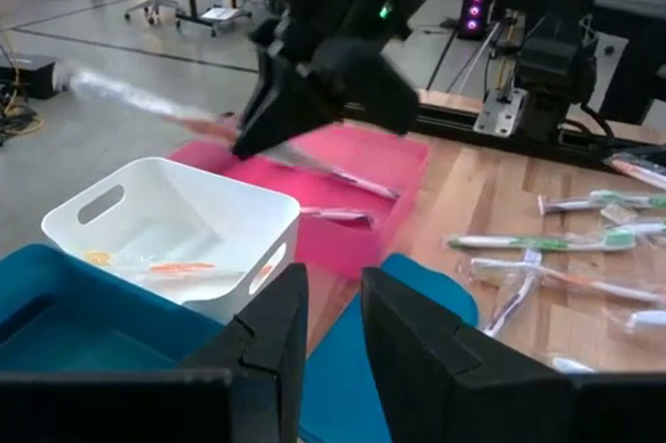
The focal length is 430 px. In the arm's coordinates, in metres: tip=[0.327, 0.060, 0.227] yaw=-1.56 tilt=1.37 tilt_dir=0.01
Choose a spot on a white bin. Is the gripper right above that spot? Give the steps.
White bin: pixel (167, 212)
Where the gripper would land: below the image
Error right in the image ≈ -0.146 m
Error up in the image ≈ 0.316 m
Image right, in the arm's axes = (cos(yaw), sin(yaw)) = (cos(-1.56), sin(-1.56)) = (0.011, -1.000)
Image up, in the arm's axes = (-sin(yaw), cos(yaw)) = (1.000, 0.011)
Move = error right × image right + error up × image up = -0.146 × (0.011, -1.000) + 0.316 × (1.000, 0.011) = (0.314, 0.149) m
Target = tip + move = (0.327, 0.060) + (0.314, 0.149) = (0.641, 0.209) m
Distance to move = √(0.314² + 0.149²) = 0.348 m
Lined up (within 0.02 m)? 0.348 ≥ 0.02, so no
